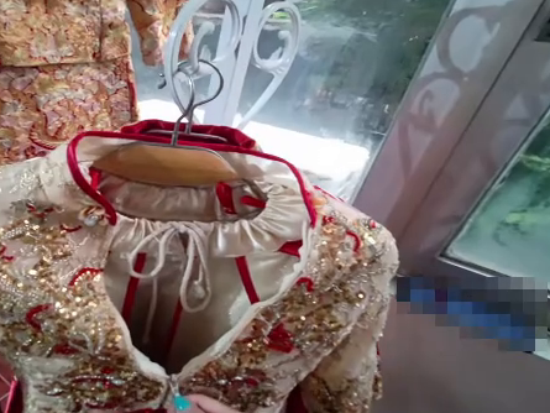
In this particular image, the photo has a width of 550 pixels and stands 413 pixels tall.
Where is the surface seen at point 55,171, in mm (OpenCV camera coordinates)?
(-161, -32, 264)

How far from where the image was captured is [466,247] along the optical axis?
0.75 m

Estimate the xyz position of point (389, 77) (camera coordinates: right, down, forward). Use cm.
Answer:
(16.8, -25.8, 63.3)

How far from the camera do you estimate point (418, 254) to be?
77.9cm

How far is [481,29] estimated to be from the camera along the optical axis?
1.768 ft

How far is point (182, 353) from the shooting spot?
0.43 metres

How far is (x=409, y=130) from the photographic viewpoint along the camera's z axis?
2.128 feet

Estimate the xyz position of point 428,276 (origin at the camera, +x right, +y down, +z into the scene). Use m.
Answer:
(0.247, 0.151, 0.813)

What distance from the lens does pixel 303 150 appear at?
139.5cm

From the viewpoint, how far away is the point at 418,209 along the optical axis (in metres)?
0.72

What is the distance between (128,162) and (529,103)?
1.696 ft

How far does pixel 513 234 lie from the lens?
2.324 feet

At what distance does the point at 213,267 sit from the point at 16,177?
0.683ft

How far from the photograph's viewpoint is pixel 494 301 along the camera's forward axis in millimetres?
741
